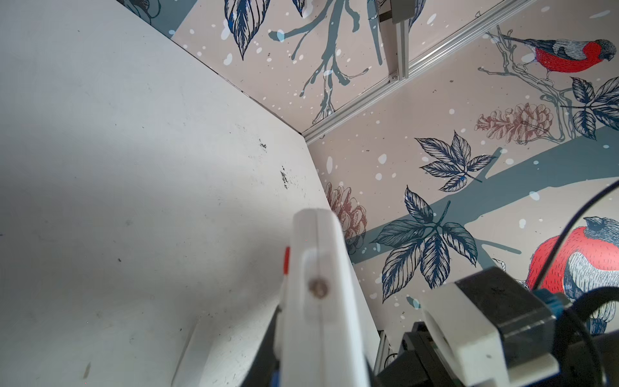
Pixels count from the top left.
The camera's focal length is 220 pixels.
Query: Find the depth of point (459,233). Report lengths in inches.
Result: 26.1
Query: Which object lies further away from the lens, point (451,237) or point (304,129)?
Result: point (304,129)
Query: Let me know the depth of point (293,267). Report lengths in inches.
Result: 2.9
